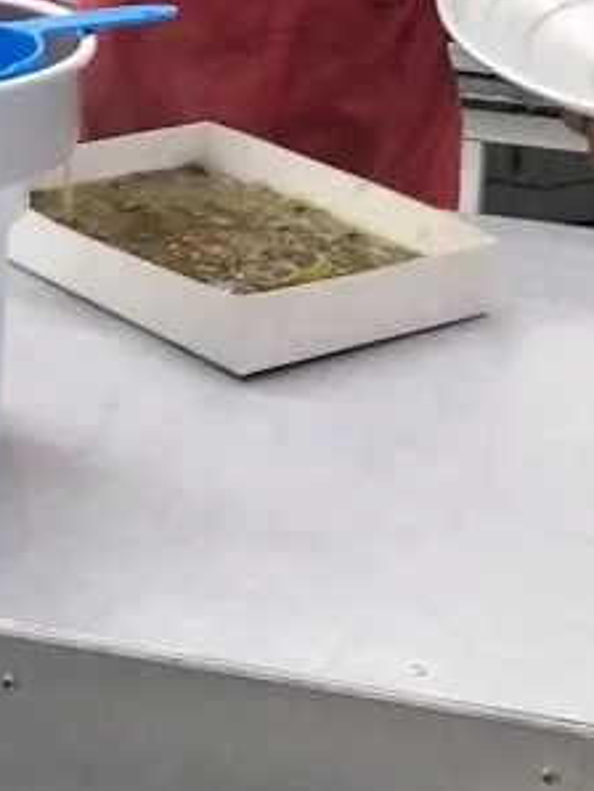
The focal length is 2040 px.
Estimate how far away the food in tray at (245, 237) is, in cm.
99.1
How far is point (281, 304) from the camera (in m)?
0.939
